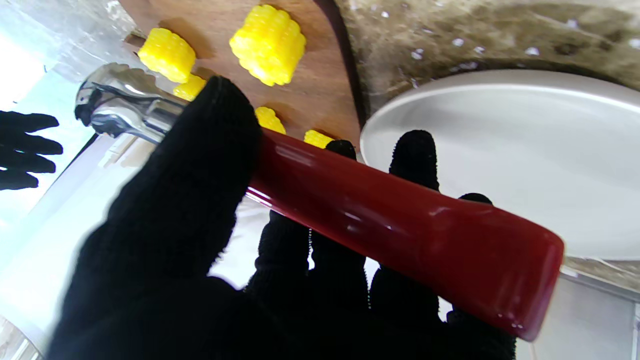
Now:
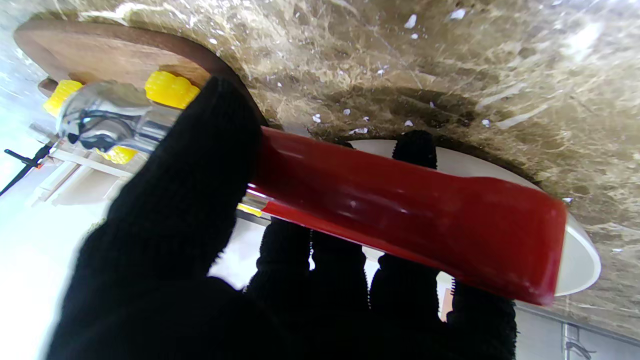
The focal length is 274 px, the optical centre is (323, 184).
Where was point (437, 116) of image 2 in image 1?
[573, 39]
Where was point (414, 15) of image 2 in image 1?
out of view
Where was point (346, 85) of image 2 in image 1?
[469, 7]
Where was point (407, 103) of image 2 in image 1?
[540, 24]
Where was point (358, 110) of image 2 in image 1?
[472, 39]
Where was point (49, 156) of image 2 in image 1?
hidden
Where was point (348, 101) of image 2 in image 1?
[463, 28]
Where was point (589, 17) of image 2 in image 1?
out of view
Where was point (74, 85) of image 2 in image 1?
[165, 33]
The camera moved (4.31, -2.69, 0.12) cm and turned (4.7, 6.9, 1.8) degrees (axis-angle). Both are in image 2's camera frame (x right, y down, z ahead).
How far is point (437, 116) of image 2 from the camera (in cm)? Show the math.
In image 1: (573, 39)
Lens distortion: small
With the camera's turn undone = (573, 39) rotated by (-4.7, -6.9, -1.8) degrees = (507, 72)
Disparity in x = 507 - 437 = 70 px
Pixels from centre = 507 - 323 = 184 px
Depth = (focal length * move right - pixels from centre * move ahead) / disparity = (274 * 4.31 - 184 * 0.12) / 70 = (1180.94 - 22.08) / 70 = 1158.86 / 70 = 16.6 cm
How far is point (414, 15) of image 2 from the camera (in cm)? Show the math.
In image 1: out of view, so can't triangulate
Depth by eye ≈ 11.3 cm
